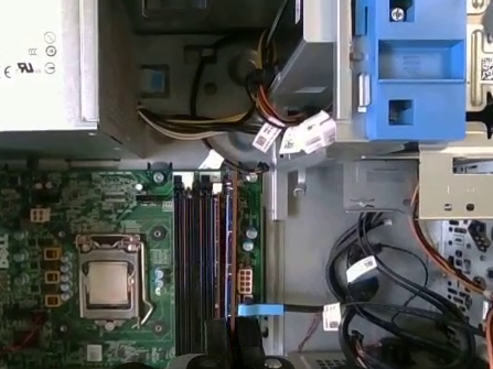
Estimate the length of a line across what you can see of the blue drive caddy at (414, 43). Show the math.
Physical size ≈ 4.4 cm
Edges: (356, 43), (464, 44)
Size in pixels = √((464 - 356)² + (44 - 43)²) = 108 px
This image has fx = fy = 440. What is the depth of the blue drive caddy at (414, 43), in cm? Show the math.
Depth = focal length × physical size / size in pixels = 440 × 4.4 / 108 = 17.9 cm
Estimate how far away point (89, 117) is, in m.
0.195
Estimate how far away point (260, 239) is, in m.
0.341
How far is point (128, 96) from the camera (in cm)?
28.3
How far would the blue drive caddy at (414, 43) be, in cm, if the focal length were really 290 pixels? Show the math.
Depth = focal length × physical size / size in pixels = 290 × 4.4 / 108 = 11.8 cm
